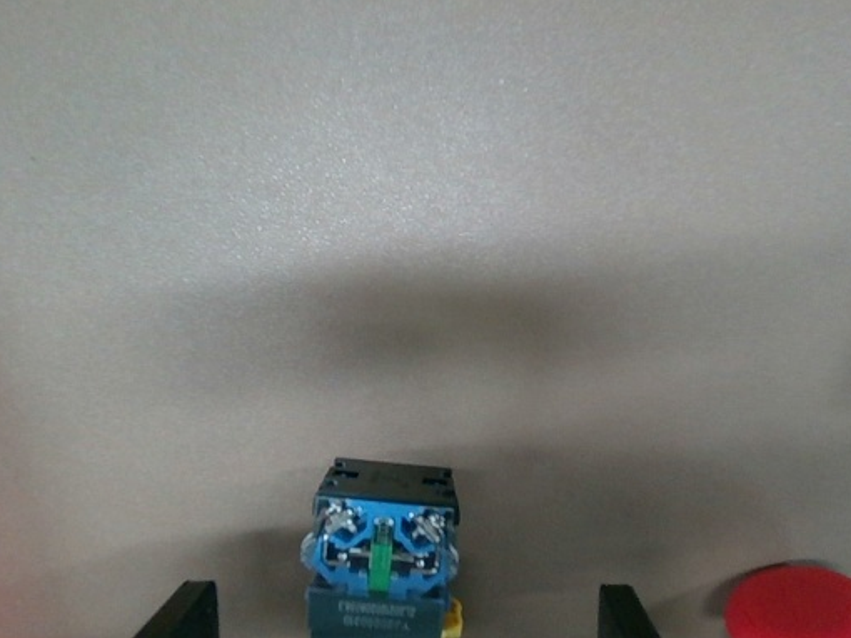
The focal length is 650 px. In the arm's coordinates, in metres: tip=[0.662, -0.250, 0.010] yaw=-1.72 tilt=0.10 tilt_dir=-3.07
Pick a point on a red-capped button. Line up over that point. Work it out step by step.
Red-capped button: at (384, 570)
Where the gripper would land: (410, 597)
Offset right in the picture ≈ -0.005 m
Offset up in the picture ≈ 0.013 m
Picture right, in the arm's axes = (cos(yaw), sin(yaw)) = (cos(-1.72), sin(-1.72)) = (-0.149, -0.989)
Picture up, in the arm's axes = (-sin(yaw), cos(yaw)) = (0.989, -0.149)
Move = offset right × picture right + offset up × picture up = -0.005 × (-0.149, -0.989) + 0.013 × (0.989, -0.149) = (0.014, 0.003) m
Goal = tip + move = (0.662, -0.250) + (0.014, 0.003) = (0.676, -0.247) m
Distance to move = √(0.014² + 0.003²) = 0.014 m
Lined up before the move (within 0.02 m)? 0.014 < 0.02, so yes
